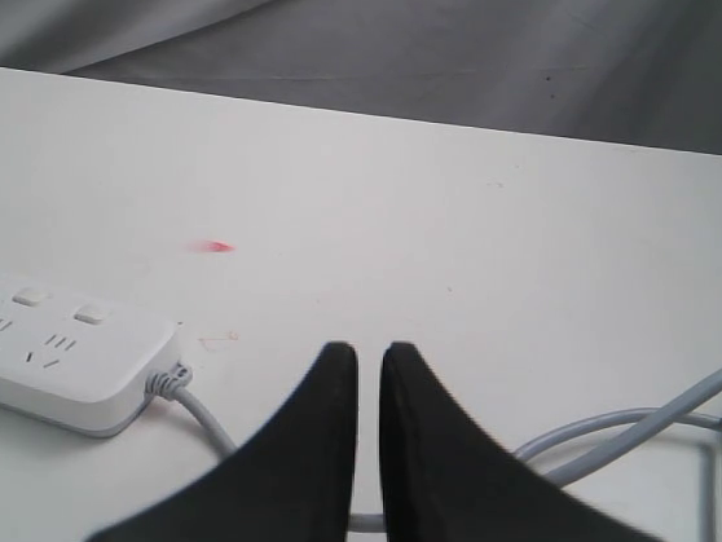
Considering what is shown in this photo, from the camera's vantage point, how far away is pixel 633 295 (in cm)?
44.8

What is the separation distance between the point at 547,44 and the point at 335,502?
1124mm

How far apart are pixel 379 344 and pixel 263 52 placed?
908 millimetres

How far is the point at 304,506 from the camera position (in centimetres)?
6.4

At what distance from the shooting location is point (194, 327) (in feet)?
1.31

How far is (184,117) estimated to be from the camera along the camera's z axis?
0.67 m

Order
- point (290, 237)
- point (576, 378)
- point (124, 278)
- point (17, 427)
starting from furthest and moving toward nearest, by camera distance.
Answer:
point (290, 237) > point (124, 278) > point (576, 378) > point (17, 427)

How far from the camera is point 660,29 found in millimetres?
1015

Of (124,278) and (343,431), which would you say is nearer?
(343,431)

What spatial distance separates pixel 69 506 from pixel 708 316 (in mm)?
397

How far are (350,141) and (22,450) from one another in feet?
1.37

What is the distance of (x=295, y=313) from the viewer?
0.41m

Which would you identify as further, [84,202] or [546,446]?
[84,202]

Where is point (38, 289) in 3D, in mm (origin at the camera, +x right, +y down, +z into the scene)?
(-189, 10, 377)

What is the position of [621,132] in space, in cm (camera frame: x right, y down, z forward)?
(45.9, -24.4, 111.9)

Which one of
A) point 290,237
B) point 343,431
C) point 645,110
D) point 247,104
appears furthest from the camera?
point 645,110

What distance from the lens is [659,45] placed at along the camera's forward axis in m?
1.03

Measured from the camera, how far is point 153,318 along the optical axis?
354 mm

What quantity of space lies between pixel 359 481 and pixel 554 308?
19.2 cm

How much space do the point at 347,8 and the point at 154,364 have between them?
91.3 centimetres

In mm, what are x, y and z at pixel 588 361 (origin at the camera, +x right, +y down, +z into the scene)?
(138, 55, 392)

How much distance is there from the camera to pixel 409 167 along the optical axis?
1.954 ft

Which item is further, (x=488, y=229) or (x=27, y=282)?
(x=488, y=229)
